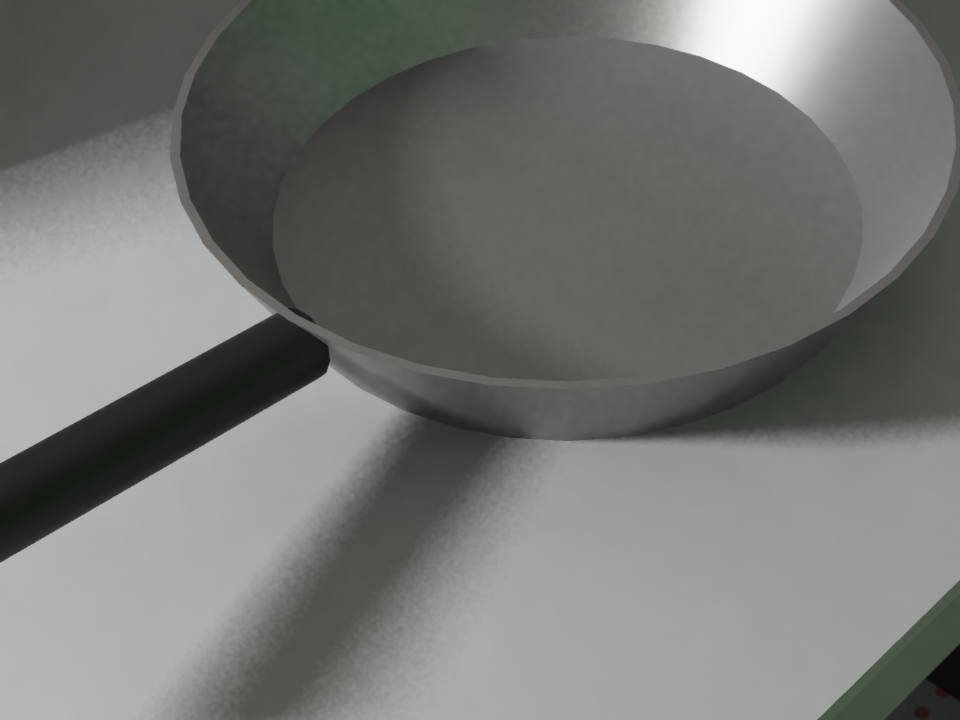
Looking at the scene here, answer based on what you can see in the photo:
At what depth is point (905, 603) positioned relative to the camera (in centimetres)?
61.2

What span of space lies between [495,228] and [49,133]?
0.160 metres

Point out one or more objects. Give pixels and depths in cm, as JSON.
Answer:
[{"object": "pan", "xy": [528, 215], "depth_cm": 72.5}]

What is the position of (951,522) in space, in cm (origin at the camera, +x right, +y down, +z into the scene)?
(13.0, 4.5, 63.2)

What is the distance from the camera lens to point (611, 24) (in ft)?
2.588

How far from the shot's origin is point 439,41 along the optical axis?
2.574ft

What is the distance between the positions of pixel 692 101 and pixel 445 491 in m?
0.188

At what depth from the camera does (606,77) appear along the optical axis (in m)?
0.774

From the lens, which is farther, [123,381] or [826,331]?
[123,381]

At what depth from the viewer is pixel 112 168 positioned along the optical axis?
0.754 m

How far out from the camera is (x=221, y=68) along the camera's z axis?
727 millimetres

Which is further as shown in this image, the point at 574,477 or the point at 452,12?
the point at 452,12

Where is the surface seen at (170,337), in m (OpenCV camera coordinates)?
(-0.094, -0.007, 0.696)

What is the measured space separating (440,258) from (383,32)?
104 mm

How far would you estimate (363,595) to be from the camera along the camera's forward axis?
2.035 ft

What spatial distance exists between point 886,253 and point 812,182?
60mm

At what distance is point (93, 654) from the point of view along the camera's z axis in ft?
1.997
